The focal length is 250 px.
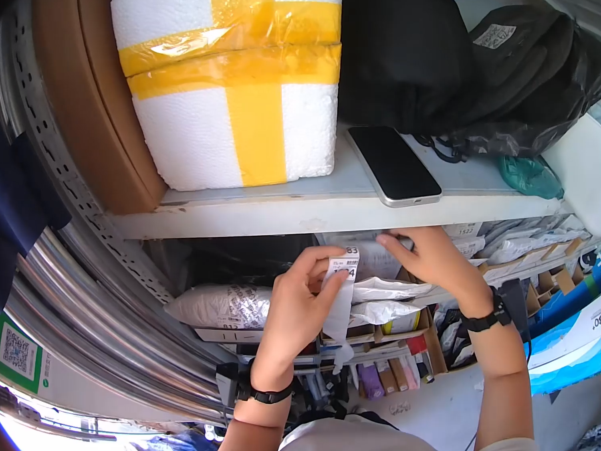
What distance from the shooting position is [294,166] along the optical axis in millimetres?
235

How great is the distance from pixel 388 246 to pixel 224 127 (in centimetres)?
24.9

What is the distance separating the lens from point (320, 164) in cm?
23.4

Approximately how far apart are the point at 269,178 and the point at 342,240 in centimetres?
18.7

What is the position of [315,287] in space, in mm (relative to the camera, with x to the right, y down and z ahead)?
(19, 81, 313)

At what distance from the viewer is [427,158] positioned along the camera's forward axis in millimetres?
282

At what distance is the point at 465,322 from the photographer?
0.27 m

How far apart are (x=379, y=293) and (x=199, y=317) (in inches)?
10.19

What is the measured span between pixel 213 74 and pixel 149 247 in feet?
1.15

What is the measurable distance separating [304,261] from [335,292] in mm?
57

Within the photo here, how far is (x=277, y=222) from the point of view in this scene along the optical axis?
0.26 metres

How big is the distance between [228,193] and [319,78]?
0.473 ft

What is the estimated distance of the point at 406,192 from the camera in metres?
0.23

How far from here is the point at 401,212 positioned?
25.7cm

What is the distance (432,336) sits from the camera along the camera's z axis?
600 mm

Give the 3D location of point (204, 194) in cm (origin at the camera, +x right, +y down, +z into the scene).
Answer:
(-10.3, -3.2, 24.7)

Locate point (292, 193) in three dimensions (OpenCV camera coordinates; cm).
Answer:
(-0.9, -3.2, 24.5)

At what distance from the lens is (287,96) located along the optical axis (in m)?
0.18
